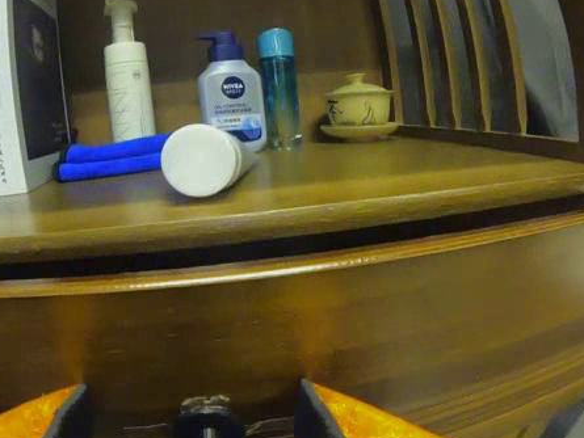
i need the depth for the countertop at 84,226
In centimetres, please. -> Looks like 16.4 cm.
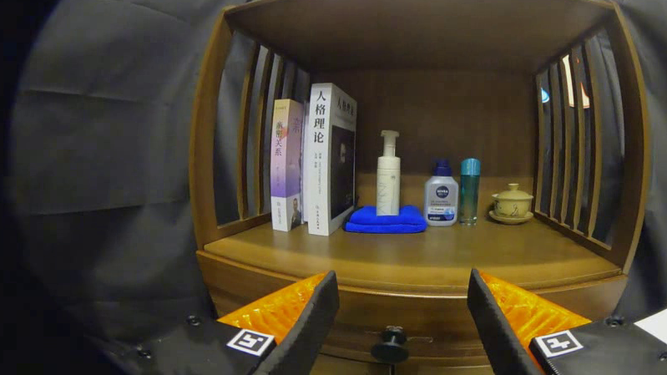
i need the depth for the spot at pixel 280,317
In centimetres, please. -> Looks like 10.8 cm.
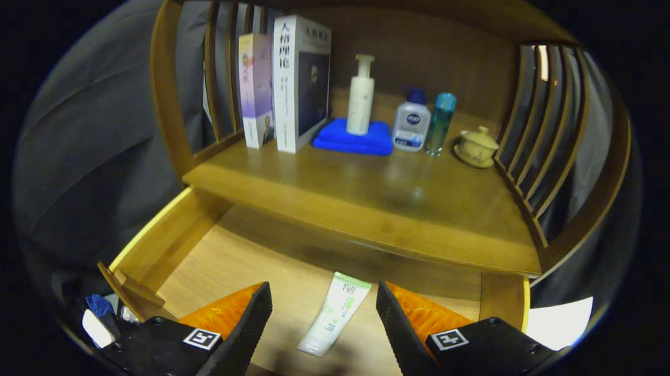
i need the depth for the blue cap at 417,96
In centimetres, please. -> Looks like 31.2 cm.
